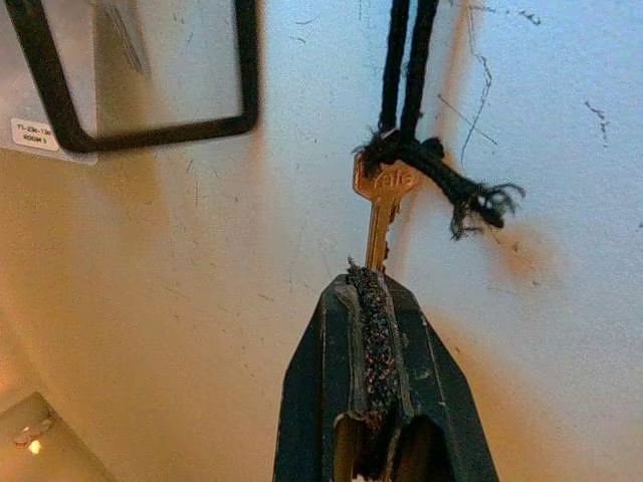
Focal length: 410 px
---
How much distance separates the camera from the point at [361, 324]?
Approx. 81 millimetres
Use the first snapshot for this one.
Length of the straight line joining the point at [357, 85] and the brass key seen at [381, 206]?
Approx. 39 millimetres
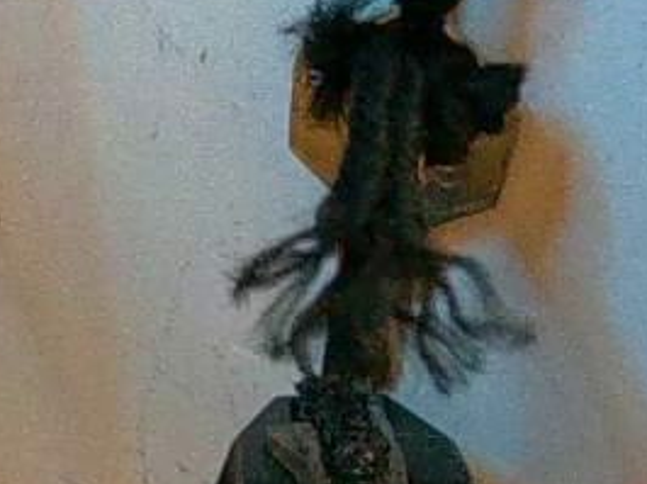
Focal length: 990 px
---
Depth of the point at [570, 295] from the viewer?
Approx. 101 millimetres
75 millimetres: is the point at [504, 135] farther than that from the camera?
Yes
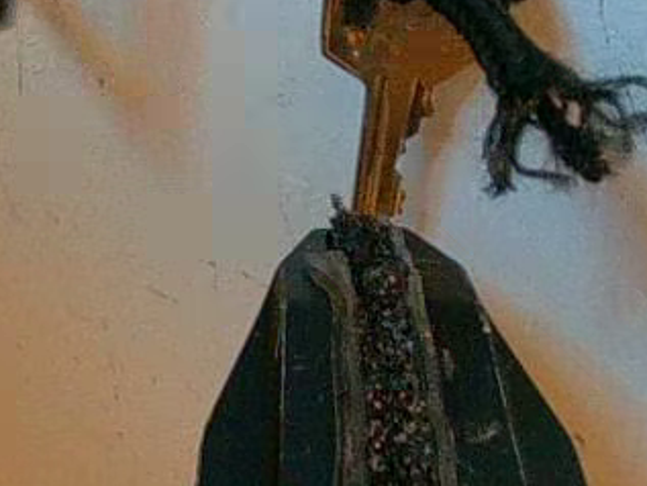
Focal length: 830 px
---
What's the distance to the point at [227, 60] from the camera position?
Approx. 140 millimetres
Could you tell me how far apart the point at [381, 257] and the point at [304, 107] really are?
Approx. 46 millimetres
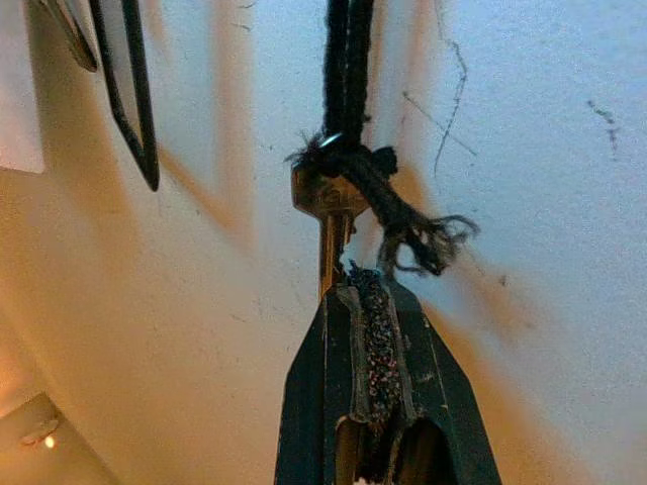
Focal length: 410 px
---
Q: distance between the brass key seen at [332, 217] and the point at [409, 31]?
Approx. 44 millimetres
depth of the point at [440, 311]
Approx. 110 millimetres
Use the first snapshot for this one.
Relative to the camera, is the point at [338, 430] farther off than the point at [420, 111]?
No
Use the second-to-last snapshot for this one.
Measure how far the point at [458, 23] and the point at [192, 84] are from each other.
Approx. 65 millimetres
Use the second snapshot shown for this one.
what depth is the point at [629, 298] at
Approx. 98 millimetres
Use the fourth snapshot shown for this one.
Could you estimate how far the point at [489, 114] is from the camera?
Approx. 85 millimetres
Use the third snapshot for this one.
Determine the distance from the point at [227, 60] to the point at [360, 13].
Approx. 44 millimetres
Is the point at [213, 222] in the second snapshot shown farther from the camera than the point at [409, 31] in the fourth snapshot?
Yes
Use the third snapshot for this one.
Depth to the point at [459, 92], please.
Approx. 113 millimetres
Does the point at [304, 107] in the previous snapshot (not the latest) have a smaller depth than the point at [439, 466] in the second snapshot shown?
No
